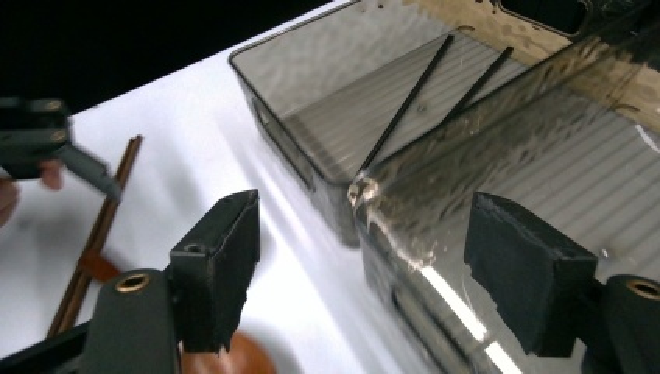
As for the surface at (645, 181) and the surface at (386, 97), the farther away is the surface at (386, 97).
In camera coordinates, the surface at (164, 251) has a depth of 251 mm.
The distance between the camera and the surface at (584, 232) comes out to 211 mm.
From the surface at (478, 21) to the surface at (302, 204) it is 267 mm.
